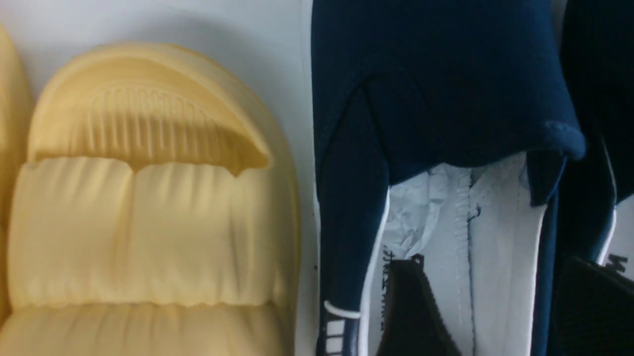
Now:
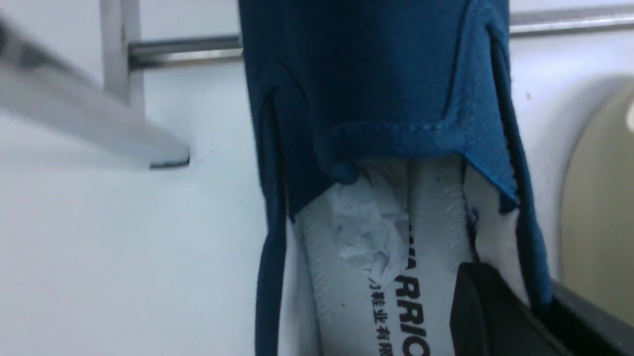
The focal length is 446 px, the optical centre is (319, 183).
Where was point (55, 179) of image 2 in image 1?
out of view
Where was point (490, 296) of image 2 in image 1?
on the gripper
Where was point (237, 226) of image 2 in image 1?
out of view
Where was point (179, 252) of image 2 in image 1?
out of view
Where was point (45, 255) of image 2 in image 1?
out of view
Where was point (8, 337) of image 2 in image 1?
out of view
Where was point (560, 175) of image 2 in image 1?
out of view
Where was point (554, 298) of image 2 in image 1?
on the gripper
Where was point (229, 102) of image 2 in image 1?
out of view
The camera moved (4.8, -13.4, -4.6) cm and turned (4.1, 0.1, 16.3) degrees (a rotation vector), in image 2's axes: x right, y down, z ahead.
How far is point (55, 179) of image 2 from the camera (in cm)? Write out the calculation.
Match in image 1: out of view, so can't triangulate
Depth ≈ 24.8 cm
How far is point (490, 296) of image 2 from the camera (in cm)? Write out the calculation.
Match in image 1: it moves with the camera, so can't triangulate
Depth ≈ 9.7 cm
